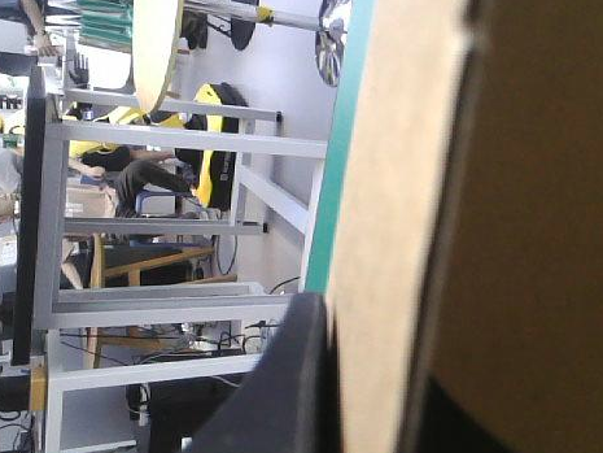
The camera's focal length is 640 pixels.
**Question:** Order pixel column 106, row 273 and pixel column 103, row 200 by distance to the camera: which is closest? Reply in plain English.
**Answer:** Comparing how far pixel column 106, row 273 and pixel column 103, row 200 are from the camera, the nearer is pixel column 106, row 273.

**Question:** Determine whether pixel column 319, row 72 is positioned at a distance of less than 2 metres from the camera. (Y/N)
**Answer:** N

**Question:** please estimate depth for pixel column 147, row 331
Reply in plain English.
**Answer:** Along the camera's viewing axis, pixel column 147, row 331 is 3.55 metres out.

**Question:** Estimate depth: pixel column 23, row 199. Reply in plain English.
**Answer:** From the viewpoint of this photo, pixel column 23, row 199 is 2.00 metres away.

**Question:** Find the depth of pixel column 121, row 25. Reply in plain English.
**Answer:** Pixel column 121, row 25 has a depth from the camera of 3.52 metres.

